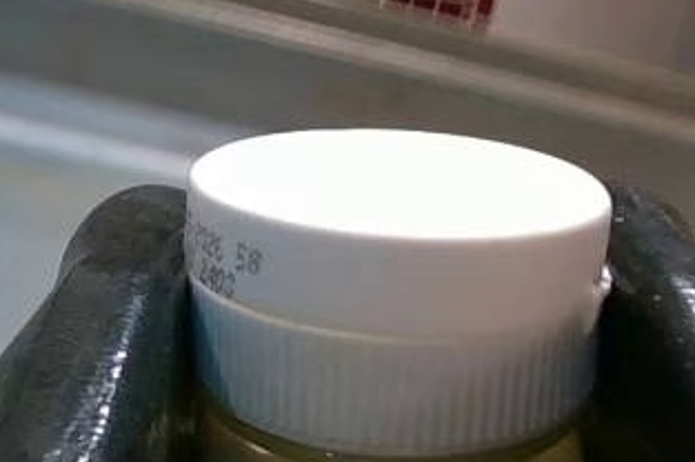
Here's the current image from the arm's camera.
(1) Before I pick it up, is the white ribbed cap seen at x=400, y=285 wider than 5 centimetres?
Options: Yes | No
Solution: No
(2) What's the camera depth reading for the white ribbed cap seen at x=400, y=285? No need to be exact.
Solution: 6 centimetres.
